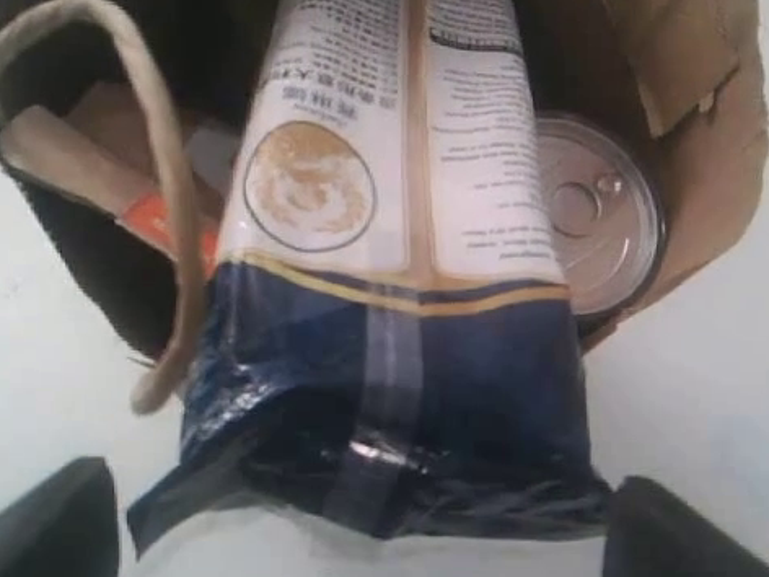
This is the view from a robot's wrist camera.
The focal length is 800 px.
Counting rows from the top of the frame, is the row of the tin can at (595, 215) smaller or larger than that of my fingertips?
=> The row number is smaller for the tin can at (595, 215).
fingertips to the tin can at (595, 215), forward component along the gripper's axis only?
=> 100 millimeters along the approach axis.
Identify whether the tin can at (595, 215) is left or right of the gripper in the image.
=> Hmm, right.
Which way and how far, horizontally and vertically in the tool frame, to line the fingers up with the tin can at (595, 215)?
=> Move the gripper 58 millimeters right and 27 millimeters up.
